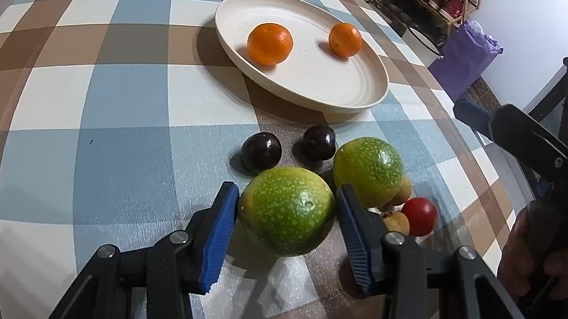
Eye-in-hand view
1. Turn the image upside down: which of the big green fruit at column 288, row 204 or the small orange mandarin at column 269, row 40 would now appear lower?
the small orange mandarin
2. If the camera's view of one object were obstructed by the other after lining them up, which would be doing the obstructing, the small orange mandarin at column 269, row 40 or the big green fruit at column 288, row 204?
the big green fruit
3. If the only one of the big green fruit at column 288, row 204 and the small orange mandarin at column 269, row 40 left unmoved is the one nearest the lens, is the big green fruit at column 288, row 204 left unmoved?
yes
